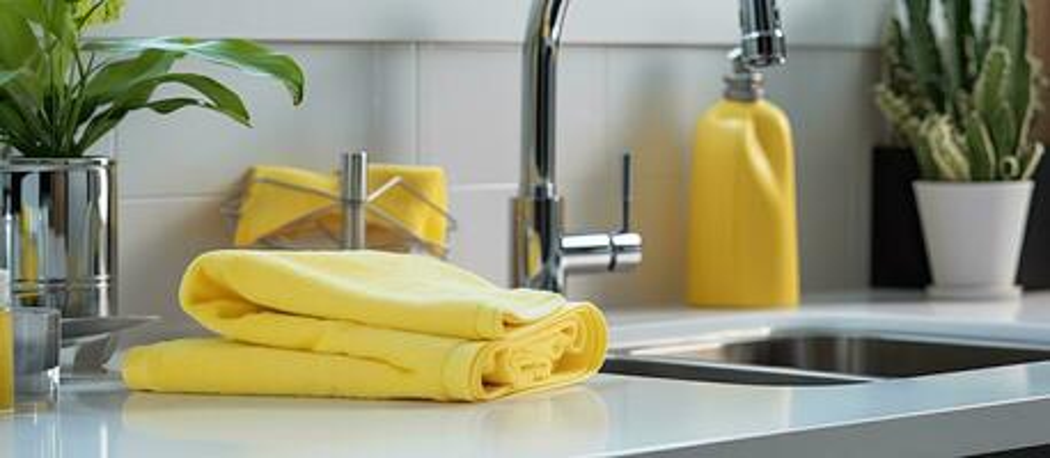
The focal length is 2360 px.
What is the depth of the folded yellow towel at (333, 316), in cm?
153.7
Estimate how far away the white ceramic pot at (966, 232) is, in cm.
240.4
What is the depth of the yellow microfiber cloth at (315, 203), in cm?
197.3
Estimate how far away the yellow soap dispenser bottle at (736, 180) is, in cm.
229.3
